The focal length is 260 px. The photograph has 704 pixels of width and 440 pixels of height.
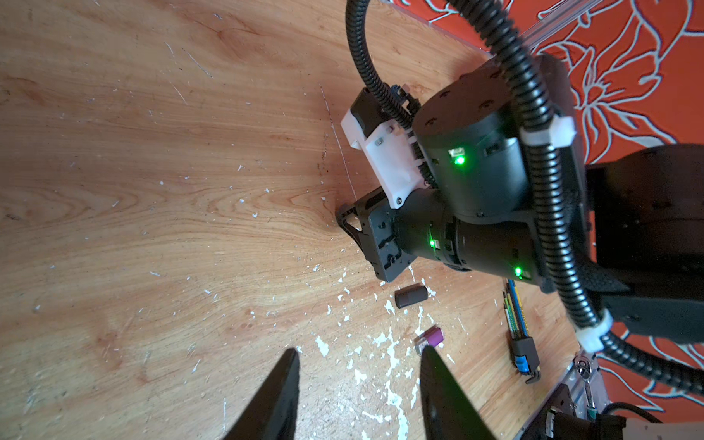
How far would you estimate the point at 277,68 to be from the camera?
30.8 cm

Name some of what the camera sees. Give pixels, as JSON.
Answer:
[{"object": "purple usb drive", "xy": [429, 338]}]

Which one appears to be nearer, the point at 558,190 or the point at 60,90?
the point at 558,190

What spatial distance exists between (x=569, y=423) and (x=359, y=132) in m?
0.58

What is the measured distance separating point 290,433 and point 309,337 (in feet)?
0.61

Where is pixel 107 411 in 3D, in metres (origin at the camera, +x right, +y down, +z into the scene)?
(-0.163, 0.120, 0.184)

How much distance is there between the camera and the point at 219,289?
0.23 meters

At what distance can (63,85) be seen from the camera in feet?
0.67

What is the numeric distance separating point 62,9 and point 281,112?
180mm

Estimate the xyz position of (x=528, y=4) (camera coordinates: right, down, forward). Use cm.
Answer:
(41.9, -47.9, 58.9)

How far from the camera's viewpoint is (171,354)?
207 millimetres

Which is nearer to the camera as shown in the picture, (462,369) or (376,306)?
(376,306)

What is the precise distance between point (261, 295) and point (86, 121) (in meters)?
0.19

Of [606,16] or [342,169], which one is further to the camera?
[606,16]

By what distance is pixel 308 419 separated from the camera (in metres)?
0.25

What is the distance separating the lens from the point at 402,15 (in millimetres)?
483

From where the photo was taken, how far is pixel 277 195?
27.7 centimetres

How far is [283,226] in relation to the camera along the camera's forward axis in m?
0.28
